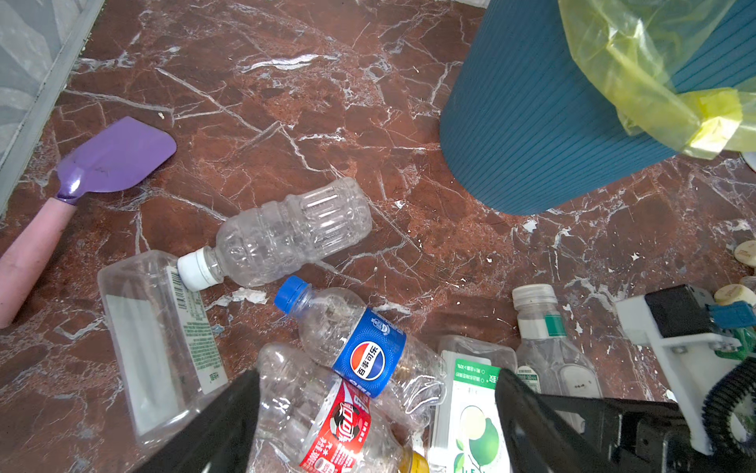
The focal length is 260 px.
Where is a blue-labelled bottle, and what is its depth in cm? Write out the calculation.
Location: (350, 339)
Edges: (280, 288), (437, 403)
Size in pixels = sqrt((437 - 280)**2 + (403 - 288)**2) = 195 px
True size ~ 15.6 cm
Depth = focal length * true size / size in pixels = 260 * 15.6 / 195 = 20.8 cm
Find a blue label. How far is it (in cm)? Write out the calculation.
Location: (366, 363)
Edges: (348, 339), (395, 368)
Size in pixels = sqrt((395 - 348)**2 + (368 - 339)**2) = 55 px
True size ~ 4.2 cm
Depth = focal length * true size / size in pixels = 260 * 4.2 / 55 = 19.9 cm
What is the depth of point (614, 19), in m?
0.140
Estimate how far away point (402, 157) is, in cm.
33.1
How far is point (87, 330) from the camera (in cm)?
22.3
